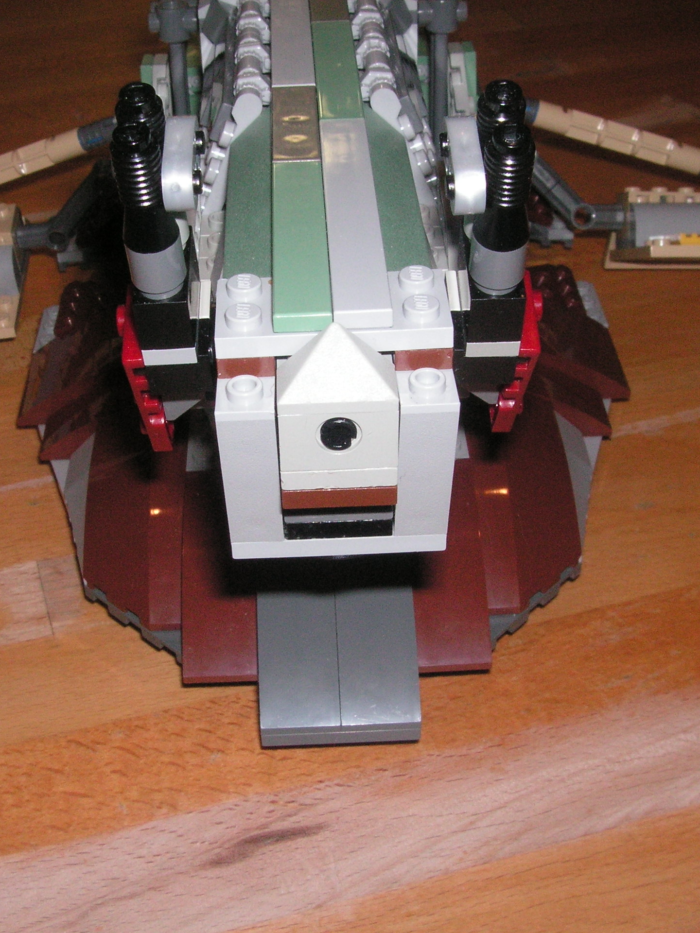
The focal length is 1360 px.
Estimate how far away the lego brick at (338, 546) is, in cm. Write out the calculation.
Endpoints: (231, 549), (445, 544)
Real size ≈ 3.3 cm
Size in pixels = sqrt((445 - 231)^2 + (549 - 544)^2) = 214 px
Distance from the camera = focal length * real size / size in pixels = 1360 * 3.3 / 214 = 21.0 cm
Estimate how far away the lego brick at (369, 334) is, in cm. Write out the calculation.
Endpoints: (217, 319), (450, 308)
Real size ≈ 3.2 cm
Size in pixels = sqrt((450 - 217)^2 + (319 - 308)^2) = 233 px
Distance from the camera = focal length * real size / size in pixels = 1360 * 3.2 / 233 = 18.7 cm
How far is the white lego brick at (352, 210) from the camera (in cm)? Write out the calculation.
Endpoints: (348, 118), (364, 328)
Real size ≈ 3.2 cm
Size in pixels = sqrt((364 - 348)^2 + (328 - 118)^2) = 211 px
Distance from the camera = focal length * real size / size in pixels = 1360 * 3.2 / 211 = 20.6 cm
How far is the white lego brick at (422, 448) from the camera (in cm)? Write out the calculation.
Endpoints: (426, 367), (424, 550)
Real size ≈ 2.6 cm
Size in pixels = sqrt((426 - 424)^2 + (550 - 367)^2) = 183 px
Distance from the camera = focal length * real size / size in pixels = 1360 * 2.6 / 183 = 19.3 cm
